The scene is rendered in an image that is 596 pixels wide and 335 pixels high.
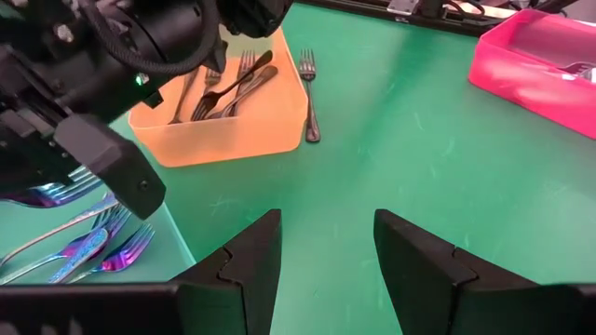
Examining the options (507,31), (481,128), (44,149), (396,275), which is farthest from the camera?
(507,31)

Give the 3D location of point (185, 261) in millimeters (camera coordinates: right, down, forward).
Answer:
(-103, 81, 270)

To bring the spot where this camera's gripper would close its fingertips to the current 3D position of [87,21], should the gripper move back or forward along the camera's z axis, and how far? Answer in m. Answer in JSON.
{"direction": "forward", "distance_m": 0.032}

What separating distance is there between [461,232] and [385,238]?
24.8 cm

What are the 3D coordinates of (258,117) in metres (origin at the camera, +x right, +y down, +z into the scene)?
(-0.044, -0.054, 0.311)

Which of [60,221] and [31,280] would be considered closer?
[31,280]

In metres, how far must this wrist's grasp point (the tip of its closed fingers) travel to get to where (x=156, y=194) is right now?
0.091

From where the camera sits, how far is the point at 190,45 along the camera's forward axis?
18.3 cm

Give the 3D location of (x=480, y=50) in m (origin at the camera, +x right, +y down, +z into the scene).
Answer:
(0.266, -0.177, 0.441)

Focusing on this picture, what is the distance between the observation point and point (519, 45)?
0.541m

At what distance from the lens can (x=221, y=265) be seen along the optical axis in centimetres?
6.5

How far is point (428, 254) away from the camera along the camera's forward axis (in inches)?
2.78

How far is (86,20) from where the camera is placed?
0.462 feet

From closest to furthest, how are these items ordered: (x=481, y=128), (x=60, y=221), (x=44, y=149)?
(x=44, y=149)
(x=60, y=221)
(x=481, y=128)

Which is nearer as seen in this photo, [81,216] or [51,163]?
[51,163]

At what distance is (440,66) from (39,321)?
574mm

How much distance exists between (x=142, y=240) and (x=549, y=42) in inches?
27.15

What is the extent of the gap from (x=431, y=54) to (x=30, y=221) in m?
0.602

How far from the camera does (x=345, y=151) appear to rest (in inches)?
14.60

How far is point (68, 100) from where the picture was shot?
150mm

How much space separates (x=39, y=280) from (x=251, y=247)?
284 mm

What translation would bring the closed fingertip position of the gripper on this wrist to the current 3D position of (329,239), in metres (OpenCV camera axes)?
(0.017, 0.048, 0.183)

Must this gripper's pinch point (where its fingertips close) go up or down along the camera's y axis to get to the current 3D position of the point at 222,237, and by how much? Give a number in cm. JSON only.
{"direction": "down", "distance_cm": 4.6}

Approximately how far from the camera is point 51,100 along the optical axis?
0.146 metres

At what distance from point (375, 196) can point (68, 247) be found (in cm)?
29.9

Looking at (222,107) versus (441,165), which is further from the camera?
(222,107)

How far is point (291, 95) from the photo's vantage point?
40.7cm
